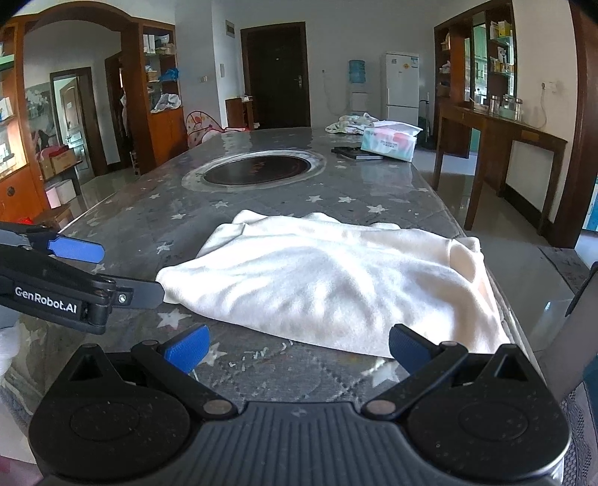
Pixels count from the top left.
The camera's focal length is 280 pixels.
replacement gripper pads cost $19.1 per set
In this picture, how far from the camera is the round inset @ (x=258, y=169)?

0.57 m

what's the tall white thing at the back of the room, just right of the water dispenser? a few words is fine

a white refrigerator

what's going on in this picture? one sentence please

a robot gripper with blue-tipped fingers is facing a white cloth laid on a star-patterned table in a home, with a fridge, shelves and doorways in the background.

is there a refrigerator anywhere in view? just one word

yes

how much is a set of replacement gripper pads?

a set costs $19.1.

